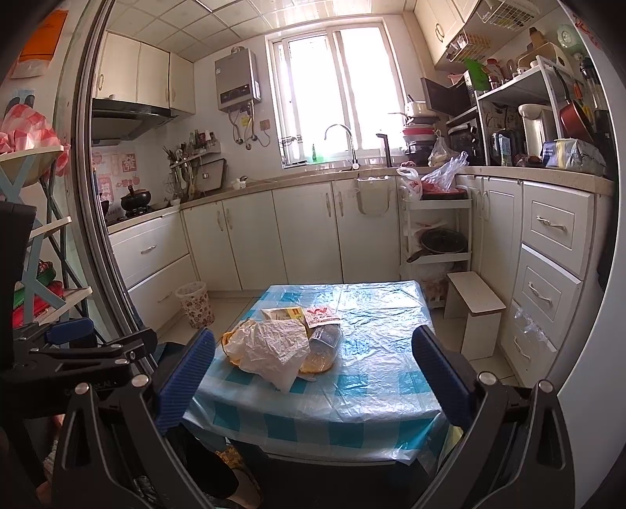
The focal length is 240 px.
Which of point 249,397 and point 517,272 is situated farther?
point 517,272

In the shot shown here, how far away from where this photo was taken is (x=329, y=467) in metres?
0.522

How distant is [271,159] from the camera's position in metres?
1.882

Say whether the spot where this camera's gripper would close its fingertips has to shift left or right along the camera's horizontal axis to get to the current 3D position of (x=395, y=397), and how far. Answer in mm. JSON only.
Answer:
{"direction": "right", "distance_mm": 133}

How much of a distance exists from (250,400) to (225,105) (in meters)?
2.098

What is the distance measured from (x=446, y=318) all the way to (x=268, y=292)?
0.949 meters

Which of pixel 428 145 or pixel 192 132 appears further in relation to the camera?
pixel 192 132

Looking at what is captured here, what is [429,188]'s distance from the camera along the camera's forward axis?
3.546 ft

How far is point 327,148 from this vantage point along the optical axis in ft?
5.965

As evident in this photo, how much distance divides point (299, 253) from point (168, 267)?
3.018 ft

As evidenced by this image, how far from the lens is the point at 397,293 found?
666mm

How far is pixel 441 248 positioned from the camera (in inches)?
44.95

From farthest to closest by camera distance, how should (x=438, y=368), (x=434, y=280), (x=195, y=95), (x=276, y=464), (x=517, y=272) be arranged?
(x=195, y=95) → (x=434, y=280) → (x=517, y=272) → (x=276, y=464) → (x=438, y=368)

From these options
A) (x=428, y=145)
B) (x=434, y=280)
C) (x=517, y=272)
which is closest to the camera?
(x=517, y=272)

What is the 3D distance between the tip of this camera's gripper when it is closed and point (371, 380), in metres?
0.324

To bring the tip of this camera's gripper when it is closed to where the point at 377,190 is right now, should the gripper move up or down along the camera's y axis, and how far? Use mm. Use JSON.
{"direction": "up", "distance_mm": 407}

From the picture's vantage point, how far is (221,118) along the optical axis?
1800 mm

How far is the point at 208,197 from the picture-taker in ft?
4.971

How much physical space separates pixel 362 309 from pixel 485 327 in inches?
23.39

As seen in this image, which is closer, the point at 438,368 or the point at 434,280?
the point at 438,368

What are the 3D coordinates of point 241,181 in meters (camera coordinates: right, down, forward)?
(-0.565, -0.639, 1.780)

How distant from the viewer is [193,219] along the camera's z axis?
5.220 feet

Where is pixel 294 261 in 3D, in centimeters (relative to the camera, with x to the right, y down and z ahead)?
(-11.6, -0.8, 155.5)

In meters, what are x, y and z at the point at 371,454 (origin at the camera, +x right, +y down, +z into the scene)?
(0.089, 0.289, 0.271)

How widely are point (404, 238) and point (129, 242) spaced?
1.625 m

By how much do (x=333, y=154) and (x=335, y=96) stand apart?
0.543 m

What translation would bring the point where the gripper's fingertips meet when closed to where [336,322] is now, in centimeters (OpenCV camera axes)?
(4.7, 8.3, 34.3)
